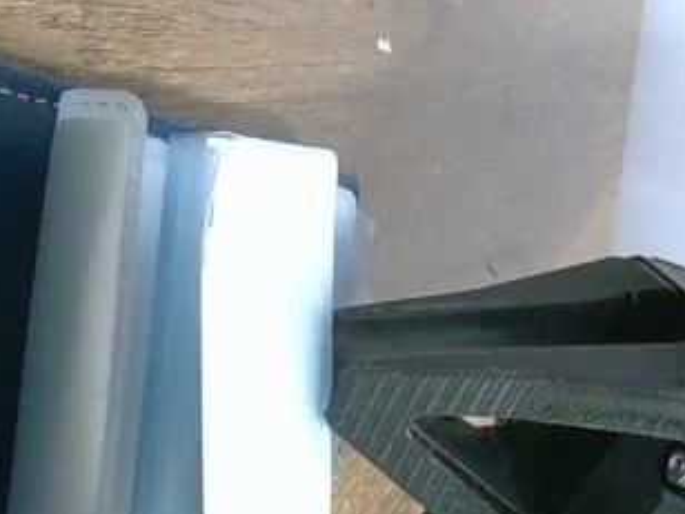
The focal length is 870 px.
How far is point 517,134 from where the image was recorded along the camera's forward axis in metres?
0.361

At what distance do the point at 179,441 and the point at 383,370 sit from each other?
5.2 centimetres

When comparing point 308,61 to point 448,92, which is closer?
point 308,61

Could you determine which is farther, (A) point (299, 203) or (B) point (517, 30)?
(B) point (517, 30)

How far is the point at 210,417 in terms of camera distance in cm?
12.2

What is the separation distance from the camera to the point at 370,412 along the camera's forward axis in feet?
0.533

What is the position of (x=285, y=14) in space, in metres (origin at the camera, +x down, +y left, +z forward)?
(-0.047, 0.011, 0.173)

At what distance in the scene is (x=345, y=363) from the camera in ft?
0.531

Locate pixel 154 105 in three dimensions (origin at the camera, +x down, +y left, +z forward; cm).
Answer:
(-2.4, 2.9, 13.6)

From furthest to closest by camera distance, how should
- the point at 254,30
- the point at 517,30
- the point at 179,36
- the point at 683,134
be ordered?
the point at 683,134
the point at 517,30
the point at 254,30
the point at 179,36

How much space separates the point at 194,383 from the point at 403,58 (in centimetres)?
13.8

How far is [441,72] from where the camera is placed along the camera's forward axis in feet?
0.871

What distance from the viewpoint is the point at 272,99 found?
17.1cm

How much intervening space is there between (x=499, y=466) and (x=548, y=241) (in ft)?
0.910

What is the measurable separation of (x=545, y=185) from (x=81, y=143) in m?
0.344

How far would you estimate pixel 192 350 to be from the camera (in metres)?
0.121

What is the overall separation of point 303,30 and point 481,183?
0.154 m

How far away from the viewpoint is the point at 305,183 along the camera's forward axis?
0.495ft

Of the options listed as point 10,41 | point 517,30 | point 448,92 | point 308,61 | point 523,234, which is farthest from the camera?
point 523,234

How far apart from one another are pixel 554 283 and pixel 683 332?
2.8 centimetres

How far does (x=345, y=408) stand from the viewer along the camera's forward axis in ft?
0.532

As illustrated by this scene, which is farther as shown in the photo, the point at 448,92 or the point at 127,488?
the point at 448,92

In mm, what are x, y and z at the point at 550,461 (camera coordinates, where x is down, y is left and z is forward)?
(44, -44, 194)
